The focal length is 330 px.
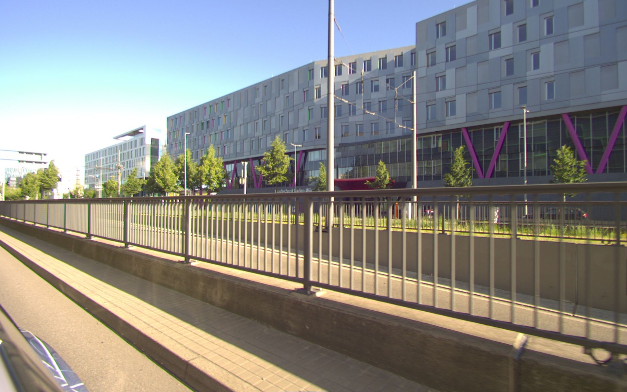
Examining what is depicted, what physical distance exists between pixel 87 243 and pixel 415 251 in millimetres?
9133

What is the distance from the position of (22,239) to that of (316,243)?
35.5 ft

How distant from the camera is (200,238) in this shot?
17.2m

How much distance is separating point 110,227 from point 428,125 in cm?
4623

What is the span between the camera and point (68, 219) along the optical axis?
9.43 meters

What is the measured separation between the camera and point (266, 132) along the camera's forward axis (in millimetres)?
70238

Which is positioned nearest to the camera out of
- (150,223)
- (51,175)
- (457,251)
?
(150,223)

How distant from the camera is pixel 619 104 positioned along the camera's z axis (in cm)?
3347

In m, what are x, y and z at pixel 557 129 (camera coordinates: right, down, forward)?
(28.74, -7.36, 37.62)

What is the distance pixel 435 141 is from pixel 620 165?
19776 mm

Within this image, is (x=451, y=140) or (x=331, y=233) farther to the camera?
(x=451, y=140)

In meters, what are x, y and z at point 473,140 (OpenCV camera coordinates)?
(22.02, -7.06, 43.53)

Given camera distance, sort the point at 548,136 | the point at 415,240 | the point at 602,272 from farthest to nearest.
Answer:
1. the point at 548,136
2. the point at 415,240
3. the point at 602,272

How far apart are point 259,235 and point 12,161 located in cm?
3502

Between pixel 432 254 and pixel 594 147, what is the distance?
38237mm

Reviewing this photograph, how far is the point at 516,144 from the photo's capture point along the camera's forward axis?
4039 cm

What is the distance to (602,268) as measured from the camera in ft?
24.6

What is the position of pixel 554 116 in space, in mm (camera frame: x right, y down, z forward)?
(28416, -8783, 37756)

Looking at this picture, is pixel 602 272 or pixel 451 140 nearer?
pixel 602 272

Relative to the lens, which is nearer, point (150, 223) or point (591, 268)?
point (150, 223)

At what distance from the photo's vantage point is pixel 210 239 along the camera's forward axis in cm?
1698

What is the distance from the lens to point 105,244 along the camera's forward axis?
285 inches

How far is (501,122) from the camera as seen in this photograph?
135ft
